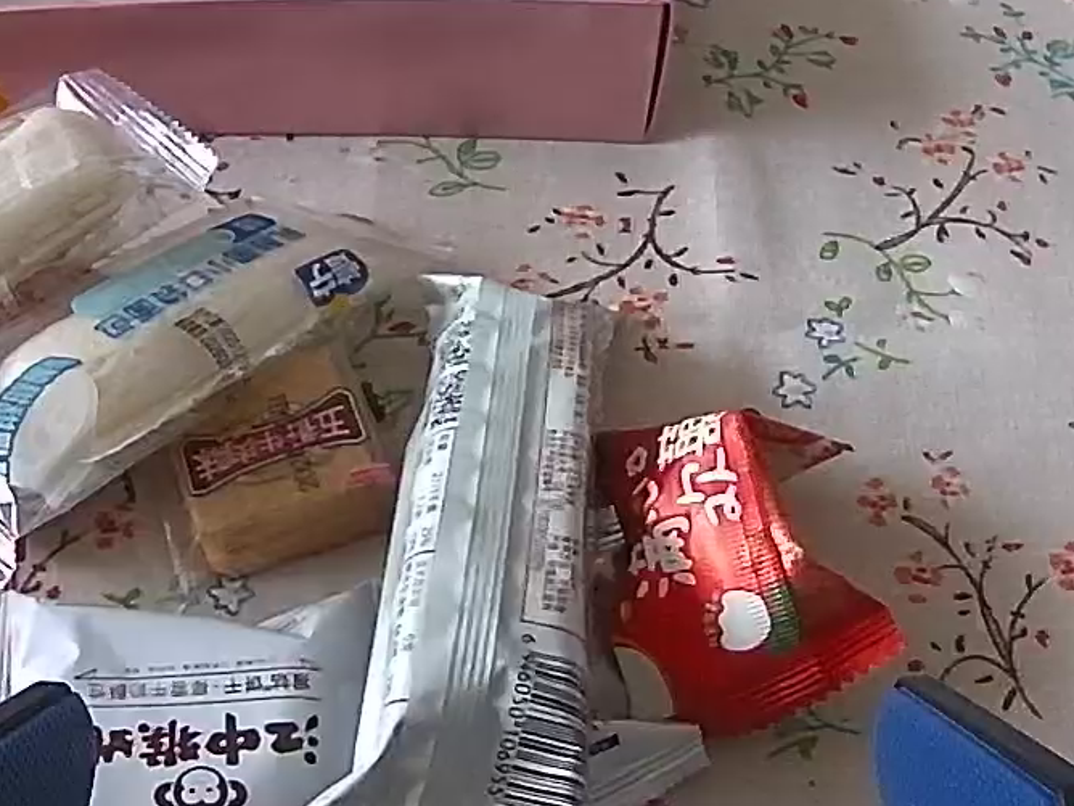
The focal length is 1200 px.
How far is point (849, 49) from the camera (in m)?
0.328
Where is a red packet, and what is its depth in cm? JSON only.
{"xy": [748, 629], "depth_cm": 20.1}
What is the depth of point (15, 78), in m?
0.287
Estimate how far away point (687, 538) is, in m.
0.209
